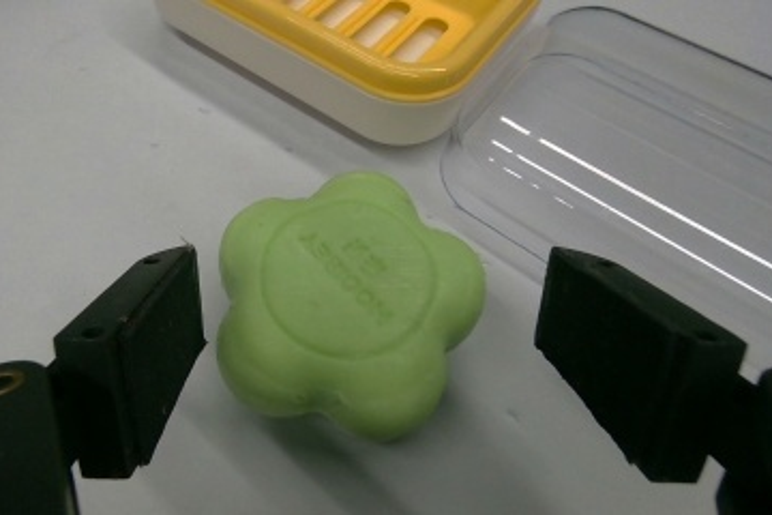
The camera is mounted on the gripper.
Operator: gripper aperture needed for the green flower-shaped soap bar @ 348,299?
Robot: Approximately 5.8 centimeters.
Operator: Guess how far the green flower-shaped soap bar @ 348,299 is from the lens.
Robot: Around 10.0 centimeters.
